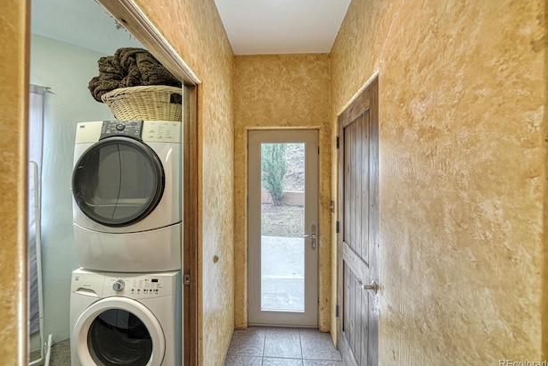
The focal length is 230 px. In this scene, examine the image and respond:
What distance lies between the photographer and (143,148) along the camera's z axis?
54.4 inches

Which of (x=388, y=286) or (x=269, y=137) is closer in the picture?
(x=388, y=286)

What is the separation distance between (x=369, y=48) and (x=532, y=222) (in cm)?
123

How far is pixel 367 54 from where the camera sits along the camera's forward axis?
1353 millimetres

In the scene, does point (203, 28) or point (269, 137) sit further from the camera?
point (269, 137)

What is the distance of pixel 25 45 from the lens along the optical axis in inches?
16.2

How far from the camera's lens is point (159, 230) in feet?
4.55

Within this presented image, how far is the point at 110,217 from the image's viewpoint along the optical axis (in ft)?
4.53

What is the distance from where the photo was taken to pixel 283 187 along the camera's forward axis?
2.44 meters

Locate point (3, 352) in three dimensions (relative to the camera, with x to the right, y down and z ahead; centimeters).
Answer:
(-46, 28, 38)

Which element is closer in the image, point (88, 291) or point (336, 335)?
point (88, 291)

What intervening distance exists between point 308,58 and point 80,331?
289 centimetres

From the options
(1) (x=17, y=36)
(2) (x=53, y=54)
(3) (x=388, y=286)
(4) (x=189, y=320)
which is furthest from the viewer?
(2) (x=53, y=54)

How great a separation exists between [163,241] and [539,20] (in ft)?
5.50

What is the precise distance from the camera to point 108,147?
4.63ft

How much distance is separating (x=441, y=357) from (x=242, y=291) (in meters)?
2.01

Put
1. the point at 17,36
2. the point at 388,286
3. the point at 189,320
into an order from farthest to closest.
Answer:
the point at 189,320 > the point at 388,286 > the point at 17,36

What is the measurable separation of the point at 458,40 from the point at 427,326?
2.94ft

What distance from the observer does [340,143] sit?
80.2 inches

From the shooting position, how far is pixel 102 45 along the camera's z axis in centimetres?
191

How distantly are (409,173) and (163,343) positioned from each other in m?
1.64

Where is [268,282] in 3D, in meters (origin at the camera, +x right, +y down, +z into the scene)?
(-0.06, 1.08, 2.47)

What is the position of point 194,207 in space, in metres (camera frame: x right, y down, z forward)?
(-0.49, 0.15, 1.38)
